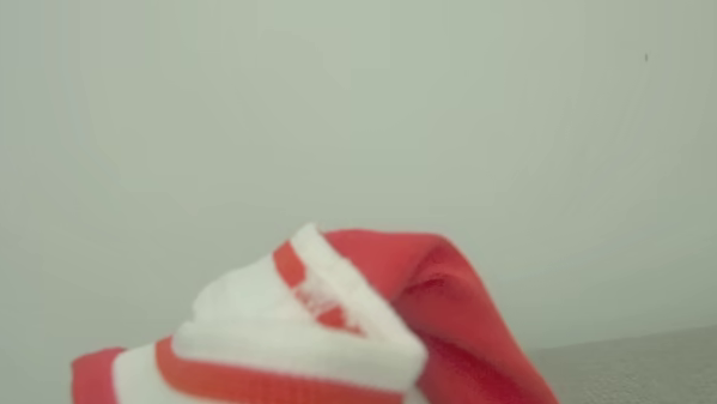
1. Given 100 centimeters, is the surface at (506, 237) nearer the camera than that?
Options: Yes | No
Yes
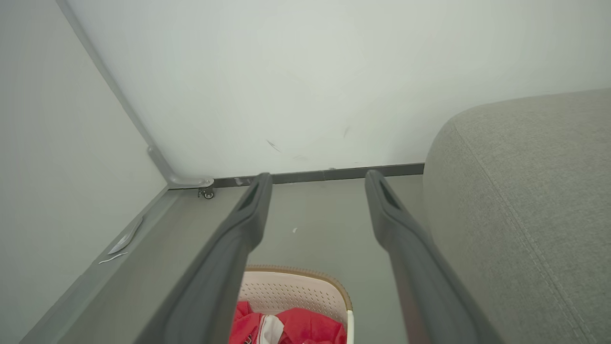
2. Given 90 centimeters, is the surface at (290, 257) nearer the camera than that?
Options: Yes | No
Yes
